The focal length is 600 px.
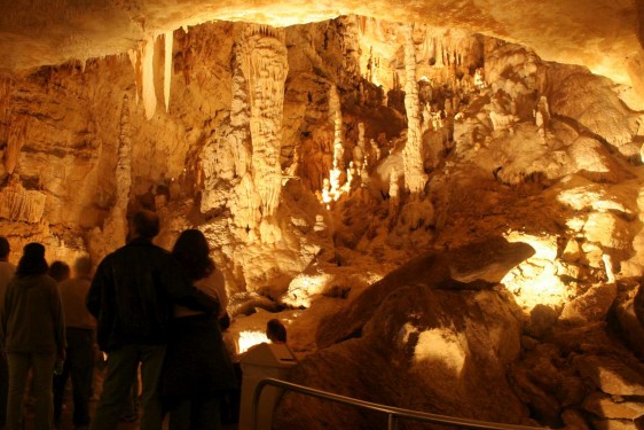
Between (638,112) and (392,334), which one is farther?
(638,112)

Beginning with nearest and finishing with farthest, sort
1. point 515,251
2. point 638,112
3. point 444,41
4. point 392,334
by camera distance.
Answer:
1. point 392,334
2. point 515,251
3. point 638,112
4. point 444,41

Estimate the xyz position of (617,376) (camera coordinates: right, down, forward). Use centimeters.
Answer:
(401, 220, 832)

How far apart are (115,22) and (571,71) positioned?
14876mm

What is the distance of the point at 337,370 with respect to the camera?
5.14 m

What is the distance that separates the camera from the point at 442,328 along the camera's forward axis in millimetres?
6976

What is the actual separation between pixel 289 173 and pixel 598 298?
402 inches

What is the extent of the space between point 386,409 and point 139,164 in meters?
17.2

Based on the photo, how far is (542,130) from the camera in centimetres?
1572

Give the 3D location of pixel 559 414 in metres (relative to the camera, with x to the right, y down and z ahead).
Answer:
(3.35, 2.81, 8.58)

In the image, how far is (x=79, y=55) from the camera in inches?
248

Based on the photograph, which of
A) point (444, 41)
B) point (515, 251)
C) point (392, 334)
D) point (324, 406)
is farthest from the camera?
point (444, 41)

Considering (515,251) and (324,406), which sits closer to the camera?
(324,406)

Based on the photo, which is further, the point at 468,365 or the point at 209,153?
the point at 209,153

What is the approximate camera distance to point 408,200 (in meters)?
16.3

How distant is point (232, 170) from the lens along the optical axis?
48.3 feet

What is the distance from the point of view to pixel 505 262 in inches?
334

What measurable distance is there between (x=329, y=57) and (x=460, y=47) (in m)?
4.90

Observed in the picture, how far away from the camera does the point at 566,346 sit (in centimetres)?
957

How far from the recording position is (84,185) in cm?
1637

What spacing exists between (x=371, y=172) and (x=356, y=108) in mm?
4306

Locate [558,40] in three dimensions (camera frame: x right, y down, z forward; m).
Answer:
(2.44, -1.79, 6.36)

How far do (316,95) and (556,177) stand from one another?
891 cm
